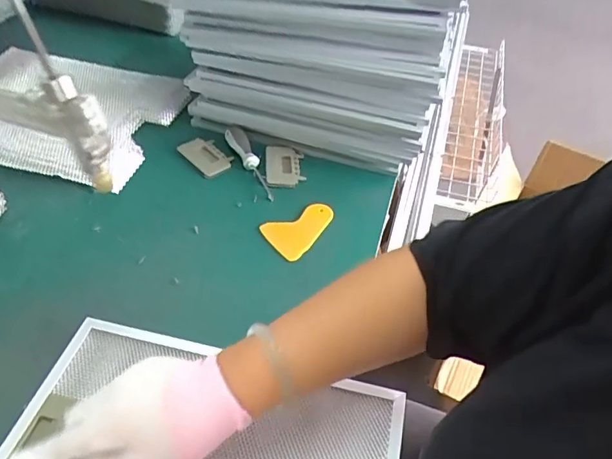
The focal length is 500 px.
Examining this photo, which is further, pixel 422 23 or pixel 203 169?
pixel 203 169

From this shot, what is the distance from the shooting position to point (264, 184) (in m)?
0.707

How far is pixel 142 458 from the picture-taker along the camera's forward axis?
0.359 m

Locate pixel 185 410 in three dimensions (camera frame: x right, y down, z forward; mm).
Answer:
(-87, 131, 358)

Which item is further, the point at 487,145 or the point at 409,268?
the point at 487,145

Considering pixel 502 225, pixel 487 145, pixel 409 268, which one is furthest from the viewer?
pixel 487 145

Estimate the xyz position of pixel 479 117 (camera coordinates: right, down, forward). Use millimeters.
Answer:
(413, -268, 1185)

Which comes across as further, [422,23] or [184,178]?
[184,178]

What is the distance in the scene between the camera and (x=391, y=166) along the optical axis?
71.1cm

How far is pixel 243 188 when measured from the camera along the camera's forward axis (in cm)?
69.6

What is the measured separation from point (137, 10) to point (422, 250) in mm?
812

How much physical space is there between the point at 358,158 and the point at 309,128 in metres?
0.084

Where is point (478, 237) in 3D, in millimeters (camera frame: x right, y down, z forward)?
(128, 6, 369)

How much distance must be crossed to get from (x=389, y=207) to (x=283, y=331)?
0.343m

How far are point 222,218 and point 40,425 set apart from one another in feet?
1.038

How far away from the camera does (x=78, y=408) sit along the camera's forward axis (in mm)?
379

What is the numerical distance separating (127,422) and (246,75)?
49.2 cm

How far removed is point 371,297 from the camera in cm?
41.4

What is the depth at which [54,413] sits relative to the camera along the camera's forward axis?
1.493 ft

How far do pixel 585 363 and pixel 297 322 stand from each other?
21.7cm

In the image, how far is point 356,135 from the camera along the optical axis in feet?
2.296

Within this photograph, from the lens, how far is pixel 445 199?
100.4cm

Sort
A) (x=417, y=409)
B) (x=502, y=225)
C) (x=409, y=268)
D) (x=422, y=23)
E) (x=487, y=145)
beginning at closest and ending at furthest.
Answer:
1. (x=502, y=225)
2. (x=409, y=268)
3. (x=422, y=23)
4. (x=417, y=409)
5. (x=487, y=145)
